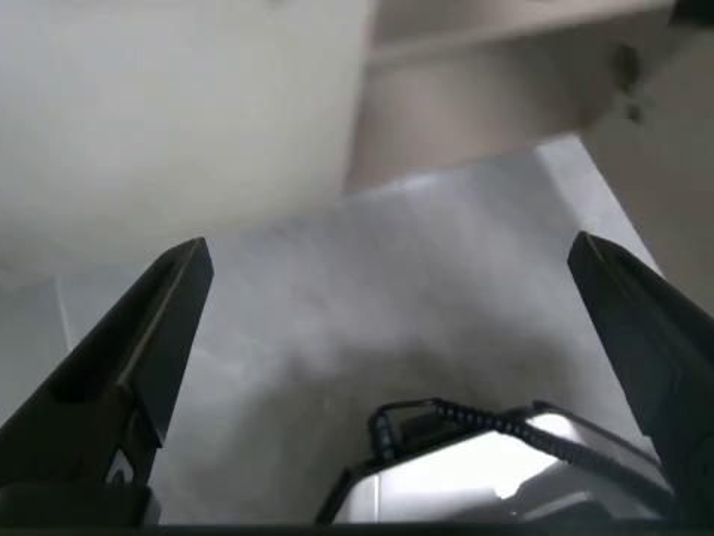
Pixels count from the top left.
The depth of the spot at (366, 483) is 20.4in.
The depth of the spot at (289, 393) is 28.9in.
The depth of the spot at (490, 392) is 30.1in.
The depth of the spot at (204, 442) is 28.0in.
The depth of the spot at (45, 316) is 26.2in.
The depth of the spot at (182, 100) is 13.0in.
